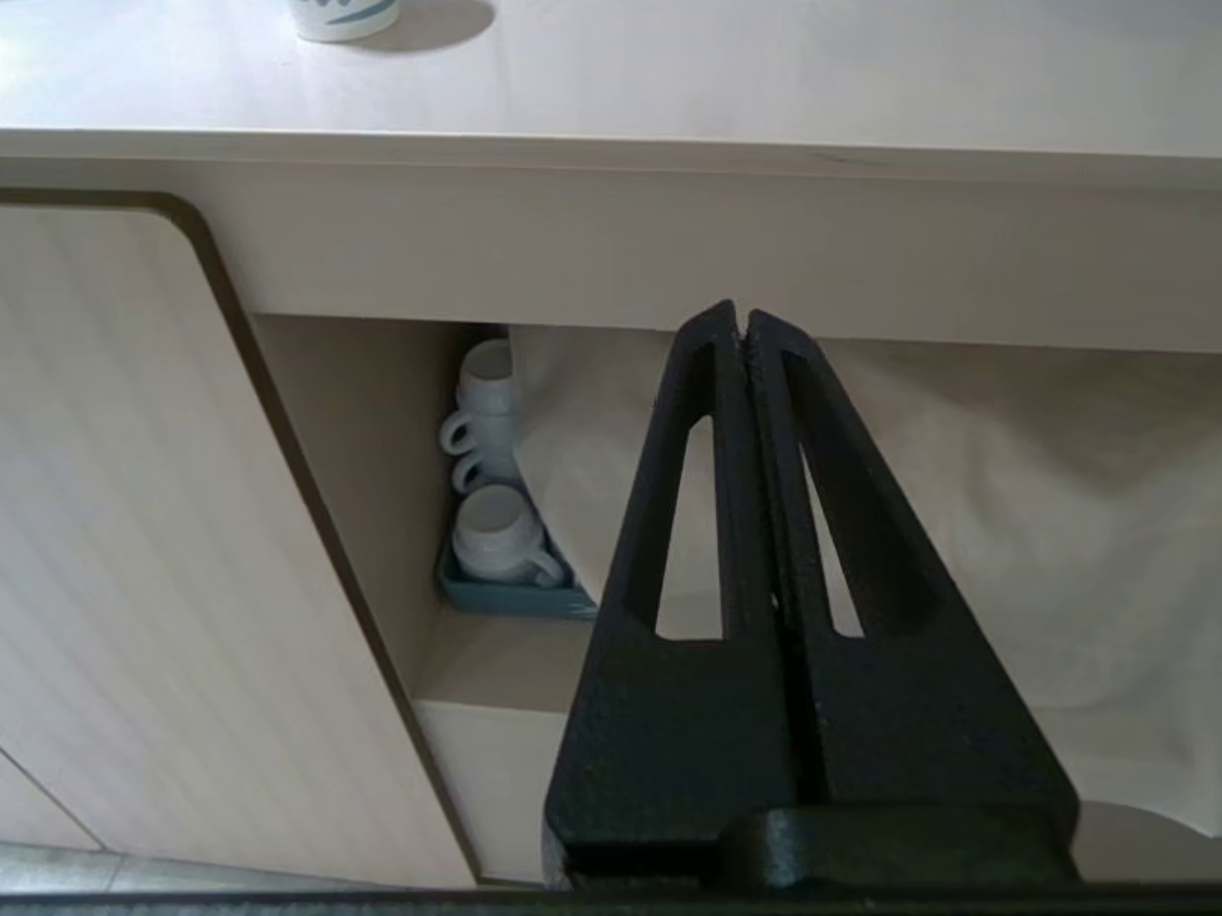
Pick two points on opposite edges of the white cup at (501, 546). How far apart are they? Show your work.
True span ~ 8.1 cm
Edges: (472, 492), (520, 581)
Span in pixels = sqrt((520 - 472)**2 + (581 - 492)**2) = 101 px
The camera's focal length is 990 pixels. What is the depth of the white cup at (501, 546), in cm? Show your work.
Distance from the camera = focal length * true span / span in pixels = 990 * 8.1 / 101 = 79.4 cm
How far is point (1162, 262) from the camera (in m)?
0.410
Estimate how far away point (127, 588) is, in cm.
66.0
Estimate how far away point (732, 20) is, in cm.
47.5
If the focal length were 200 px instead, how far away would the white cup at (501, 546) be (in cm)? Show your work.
Distance from the camera = focal length * true span / span in pixels = 200 * 8.1 / 101 = 16.0 cm
